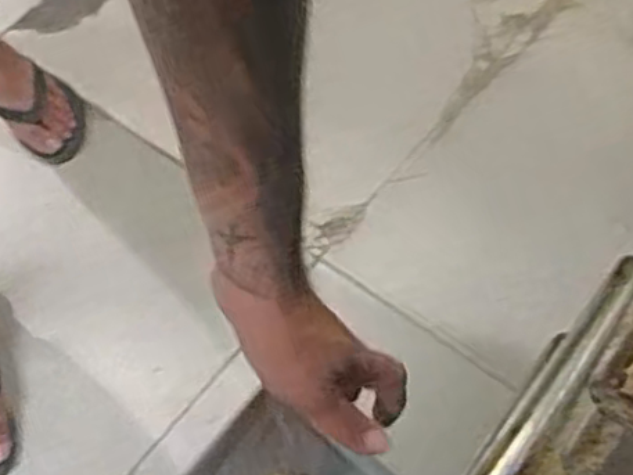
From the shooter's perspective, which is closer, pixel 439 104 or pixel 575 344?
pixel 575 344

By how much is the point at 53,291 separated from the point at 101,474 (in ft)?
0.816

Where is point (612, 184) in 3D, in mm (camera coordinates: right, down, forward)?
(386, -65, 1214)

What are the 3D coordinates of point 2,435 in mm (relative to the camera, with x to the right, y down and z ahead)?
(-355, 223, 898)

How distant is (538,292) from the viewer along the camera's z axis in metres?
1.141

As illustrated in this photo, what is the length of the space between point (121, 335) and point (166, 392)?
3.77 inches

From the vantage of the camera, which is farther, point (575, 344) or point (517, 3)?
point (517, 3)

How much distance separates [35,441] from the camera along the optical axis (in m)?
0.906

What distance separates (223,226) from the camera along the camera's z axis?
44.1cm

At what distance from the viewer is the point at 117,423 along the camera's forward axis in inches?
36.94

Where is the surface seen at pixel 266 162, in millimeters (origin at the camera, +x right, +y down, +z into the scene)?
(-25, -35, 409)

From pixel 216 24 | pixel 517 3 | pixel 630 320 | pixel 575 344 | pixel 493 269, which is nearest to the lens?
pixel 216 24

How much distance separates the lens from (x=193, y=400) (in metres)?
0.958

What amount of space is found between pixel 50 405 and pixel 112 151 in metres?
0.409

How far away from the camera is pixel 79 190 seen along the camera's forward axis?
1.117 meters

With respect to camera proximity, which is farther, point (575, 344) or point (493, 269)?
point (493, 269)

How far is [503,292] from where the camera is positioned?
116.1 centimetres

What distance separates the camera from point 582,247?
3.817ft

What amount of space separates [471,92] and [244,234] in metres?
0.869

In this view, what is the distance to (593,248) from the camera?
1149 mm

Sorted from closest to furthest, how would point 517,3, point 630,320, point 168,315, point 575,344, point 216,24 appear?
point 216,24 < point 630,320 < point 575,344 < point 168,315 < point 517,3

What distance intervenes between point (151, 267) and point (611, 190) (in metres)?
0.618

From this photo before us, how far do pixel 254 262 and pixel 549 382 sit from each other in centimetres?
42.2
